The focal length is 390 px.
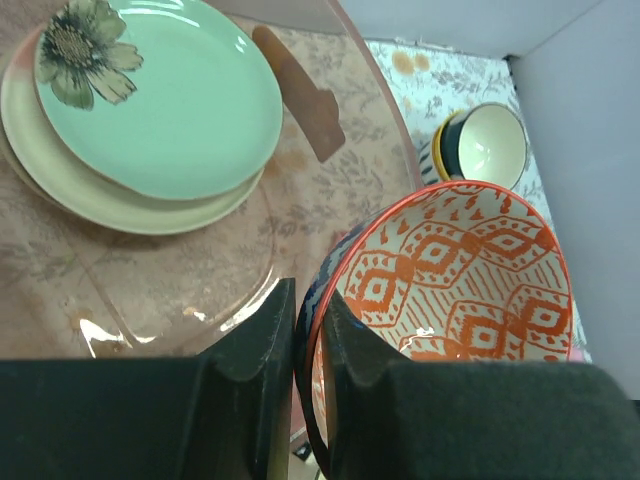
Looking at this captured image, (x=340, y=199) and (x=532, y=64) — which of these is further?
(x=532, y=64)

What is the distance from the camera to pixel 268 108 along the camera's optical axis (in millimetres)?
364

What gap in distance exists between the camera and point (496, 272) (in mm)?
167

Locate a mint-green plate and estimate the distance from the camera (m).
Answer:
(165, 95), 0.335 m

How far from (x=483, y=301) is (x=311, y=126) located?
0.282 meters

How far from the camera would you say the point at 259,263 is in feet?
1.360

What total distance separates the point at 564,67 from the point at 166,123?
67.7 cm

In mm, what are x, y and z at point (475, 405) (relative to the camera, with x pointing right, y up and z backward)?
(13, -13, -31)

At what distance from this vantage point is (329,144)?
39.3 centimetres

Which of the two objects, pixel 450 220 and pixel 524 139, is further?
pixel 524 139

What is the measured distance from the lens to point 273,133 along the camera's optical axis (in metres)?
0.359

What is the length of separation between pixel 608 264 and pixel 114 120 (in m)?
0.728

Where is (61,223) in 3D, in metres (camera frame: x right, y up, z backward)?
(-0.220, 0.018, -0.341)

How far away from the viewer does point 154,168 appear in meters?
0.309

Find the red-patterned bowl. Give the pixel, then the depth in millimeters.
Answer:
(449, 270), 173 millimeters

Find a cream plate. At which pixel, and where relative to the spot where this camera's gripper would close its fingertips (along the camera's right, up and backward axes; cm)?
[60, 171], offset (-18.8, 7.2, -14.2)

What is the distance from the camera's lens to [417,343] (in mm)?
179

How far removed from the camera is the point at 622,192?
606 mm

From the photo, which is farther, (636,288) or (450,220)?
(636,288)

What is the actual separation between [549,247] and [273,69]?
1.075 feet
